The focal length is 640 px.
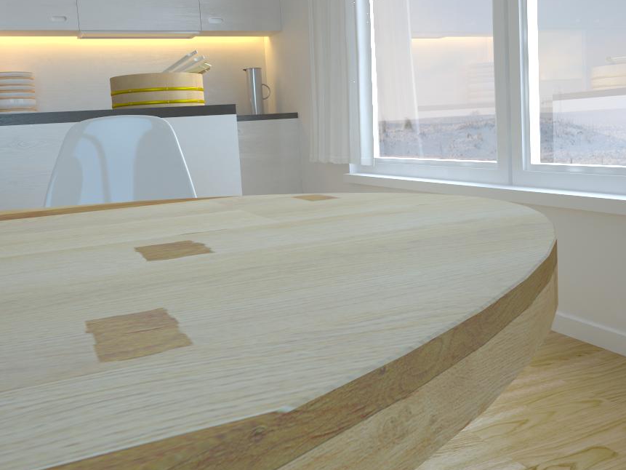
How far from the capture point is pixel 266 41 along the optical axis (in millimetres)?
4938

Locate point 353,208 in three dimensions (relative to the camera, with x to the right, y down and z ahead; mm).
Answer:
(57, -37, 894)

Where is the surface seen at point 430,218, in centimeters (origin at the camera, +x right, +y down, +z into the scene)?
(14, -2, 76)

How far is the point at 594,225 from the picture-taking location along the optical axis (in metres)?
2.27

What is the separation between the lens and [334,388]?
29 cm

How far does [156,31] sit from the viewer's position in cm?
429

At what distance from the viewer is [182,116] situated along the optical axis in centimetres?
244

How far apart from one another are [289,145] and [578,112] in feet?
8.11

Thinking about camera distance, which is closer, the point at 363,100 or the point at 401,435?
the point at 401,435

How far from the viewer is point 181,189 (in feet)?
5.25

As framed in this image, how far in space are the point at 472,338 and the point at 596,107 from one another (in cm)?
219

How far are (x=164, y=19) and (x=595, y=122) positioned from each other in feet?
9.89

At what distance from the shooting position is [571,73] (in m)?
2.39

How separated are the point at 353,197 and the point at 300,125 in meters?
3.58

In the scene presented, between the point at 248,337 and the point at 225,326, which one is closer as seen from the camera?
the point at 248,337

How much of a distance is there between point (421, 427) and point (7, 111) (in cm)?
433

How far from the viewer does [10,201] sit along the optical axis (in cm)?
224

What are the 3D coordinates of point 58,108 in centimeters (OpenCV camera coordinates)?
(-177, -88, 445)

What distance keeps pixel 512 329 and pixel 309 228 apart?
0.34 m

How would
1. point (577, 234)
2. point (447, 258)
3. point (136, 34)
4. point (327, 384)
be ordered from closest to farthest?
point (327, 384) → point (447, 258) → point (577, 234) → point (136, 34)

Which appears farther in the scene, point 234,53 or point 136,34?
point 234,53

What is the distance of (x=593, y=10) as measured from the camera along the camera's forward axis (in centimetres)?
225

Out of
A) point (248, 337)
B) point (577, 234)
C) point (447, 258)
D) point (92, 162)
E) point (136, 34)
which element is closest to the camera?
point (248, 337)
